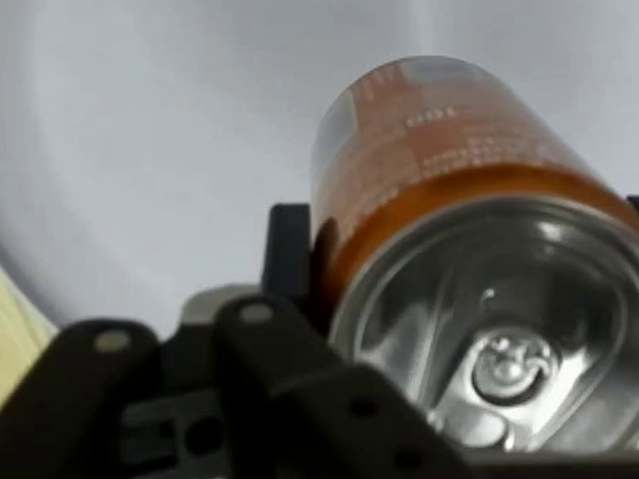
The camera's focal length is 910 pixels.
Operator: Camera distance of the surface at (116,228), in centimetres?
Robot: 32.4 centimetres.
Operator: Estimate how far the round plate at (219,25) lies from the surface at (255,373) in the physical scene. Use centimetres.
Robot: 19.5 centimetres.
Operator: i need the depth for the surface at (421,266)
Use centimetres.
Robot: 13.6 centimetres.
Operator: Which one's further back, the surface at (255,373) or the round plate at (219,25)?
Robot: The round plate at (219,25).
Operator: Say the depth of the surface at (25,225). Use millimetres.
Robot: 320 millimetres.
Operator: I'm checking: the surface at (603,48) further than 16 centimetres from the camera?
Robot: Yes.
